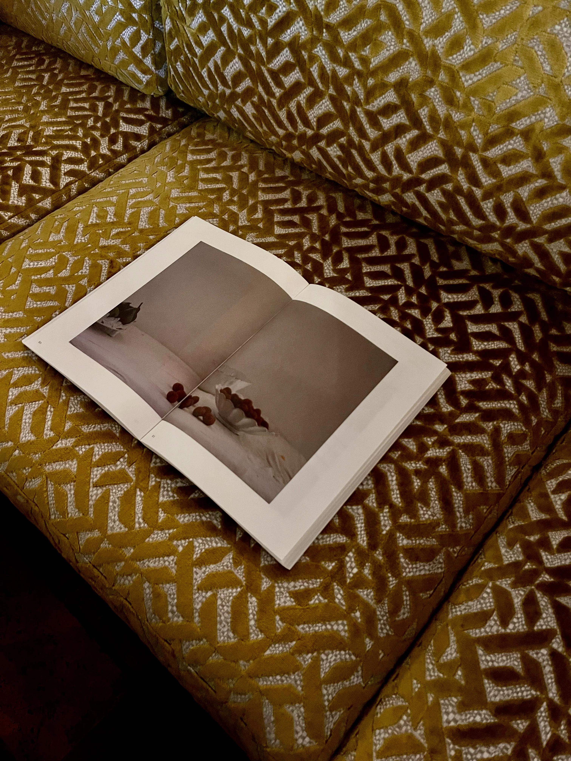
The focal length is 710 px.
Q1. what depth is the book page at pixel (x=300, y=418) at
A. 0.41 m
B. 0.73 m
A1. B

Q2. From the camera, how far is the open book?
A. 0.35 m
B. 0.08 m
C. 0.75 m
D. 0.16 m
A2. C

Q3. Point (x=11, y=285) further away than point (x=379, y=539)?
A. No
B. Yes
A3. B

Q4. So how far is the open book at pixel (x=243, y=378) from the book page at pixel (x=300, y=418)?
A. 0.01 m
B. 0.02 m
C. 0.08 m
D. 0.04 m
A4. C

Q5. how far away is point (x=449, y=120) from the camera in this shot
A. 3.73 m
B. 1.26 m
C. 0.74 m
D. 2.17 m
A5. C

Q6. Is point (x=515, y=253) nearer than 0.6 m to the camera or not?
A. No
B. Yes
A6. A

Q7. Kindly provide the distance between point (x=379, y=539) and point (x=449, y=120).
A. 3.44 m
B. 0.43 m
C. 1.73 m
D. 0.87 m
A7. B

